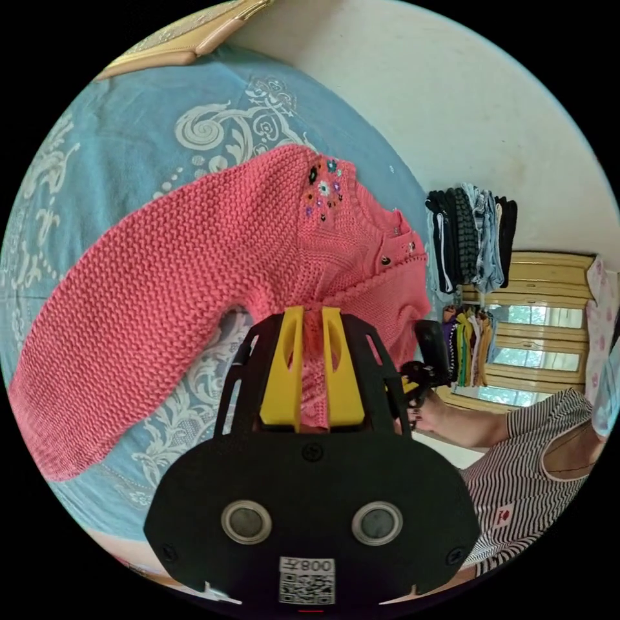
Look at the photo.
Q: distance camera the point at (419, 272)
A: Roughly 16.3 inches.
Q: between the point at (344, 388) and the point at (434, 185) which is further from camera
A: The point at (434, 185).
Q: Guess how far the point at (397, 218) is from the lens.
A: Roughly 13.9 inches.
